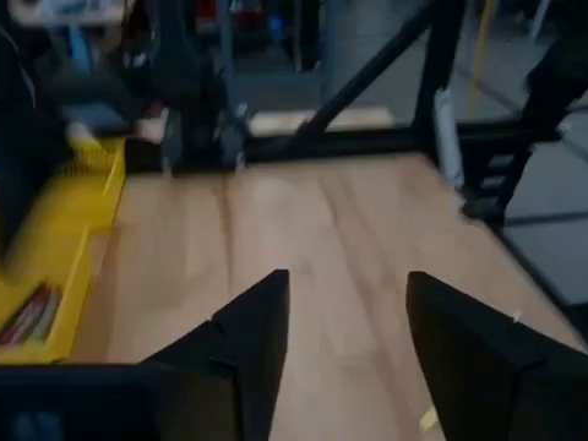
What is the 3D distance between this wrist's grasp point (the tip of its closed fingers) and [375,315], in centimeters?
30.7

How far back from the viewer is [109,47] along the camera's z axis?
3066 millimetres

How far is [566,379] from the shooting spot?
4.7 centimetres

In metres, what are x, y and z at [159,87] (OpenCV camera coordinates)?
(-0.175, -0.174, 0.532)

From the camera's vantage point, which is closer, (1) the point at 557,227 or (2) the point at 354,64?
(1) the point at 557,227

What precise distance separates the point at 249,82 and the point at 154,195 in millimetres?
2353

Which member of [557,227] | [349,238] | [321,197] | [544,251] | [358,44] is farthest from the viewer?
[358,44]

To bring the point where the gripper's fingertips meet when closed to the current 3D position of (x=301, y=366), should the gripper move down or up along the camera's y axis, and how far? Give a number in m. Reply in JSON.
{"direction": "down", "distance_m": 0.112}

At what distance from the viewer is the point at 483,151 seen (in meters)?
0.676

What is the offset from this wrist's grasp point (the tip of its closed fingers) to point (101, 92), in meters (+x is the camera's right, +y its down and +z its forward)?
(-0.128, -0.094, 0.127)

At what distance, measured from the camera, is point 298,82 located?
2721mm

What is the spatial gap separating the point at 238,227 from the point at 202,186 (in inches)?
4.38

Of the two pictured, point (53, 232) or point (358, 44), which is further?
point (358, 44)

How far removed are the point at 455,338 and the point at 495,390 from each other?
0.014 meters

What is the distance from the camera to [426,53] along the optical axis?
569mm

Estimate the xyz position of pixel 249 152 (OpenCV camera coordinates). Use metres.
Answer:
(-0.068, -0.105, 0.619)

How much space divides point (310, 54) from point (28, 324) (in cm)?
317.8

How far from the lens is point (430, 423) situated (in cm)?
31.0

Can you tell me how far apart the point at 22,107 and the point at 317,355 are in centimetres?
28.9

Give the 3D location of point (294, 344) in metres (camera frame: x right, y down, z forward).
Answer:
(0.001, 0.117, 0.374)

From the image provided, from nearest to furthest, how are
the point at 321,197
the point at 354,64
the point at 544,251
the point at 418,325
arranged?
the point at 418,325 → the point at 321,197 → the point at 544,251 → the point at 354,64

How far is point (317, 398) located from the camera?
1.087ft

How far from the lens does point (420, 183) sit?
1.943 ft

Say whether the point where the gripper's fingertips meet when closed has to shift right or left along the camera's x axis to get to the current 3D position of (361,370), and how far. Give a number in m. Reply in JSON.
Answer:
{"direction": "right", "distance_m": 0.044}

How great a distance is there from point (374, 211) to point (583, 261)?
5.339 ft

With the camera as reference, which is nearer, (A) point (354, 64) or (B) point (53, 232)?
(B) point (53, 232)

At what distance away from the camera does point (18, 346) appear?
36.6 centimetres
